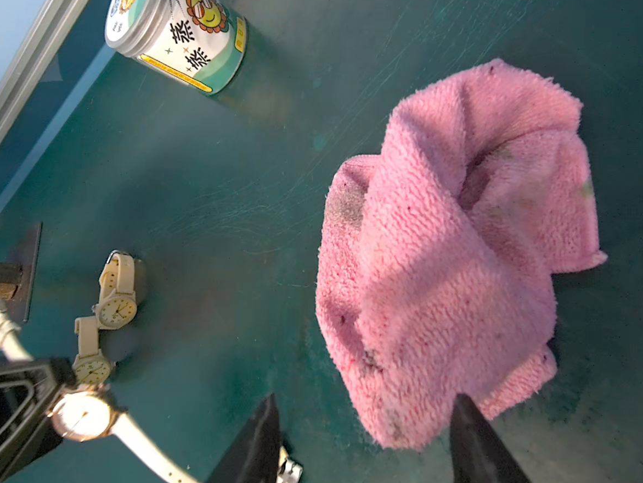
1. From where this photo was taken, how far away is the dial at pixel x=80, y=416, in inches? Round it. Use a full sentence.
Along the camera's viewing axis, the dial at pixel x=80, y=416 is 8 inches out.
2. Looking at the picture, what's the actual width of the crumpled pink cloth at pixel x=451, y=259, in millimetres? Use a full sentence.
From the image, the width of the crumpled pink cloth at pixel x=451, y=259 is estimated at 129 millimetres.
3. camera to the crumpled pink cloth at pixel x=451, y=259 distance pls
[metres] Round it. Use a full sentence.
Relative to the camera, the crumpled pink cloth at pixel x=451, y=259 sits at a depth of 0.12 metres.
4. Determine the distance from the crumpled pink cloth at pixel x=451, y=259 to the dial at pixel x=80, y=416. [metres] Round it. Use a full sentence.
The actual distance between the crumpled pink cloth at pixel x=451, y=259 and the dial at pixel x=80, y=416 is close to 0.21 metres.
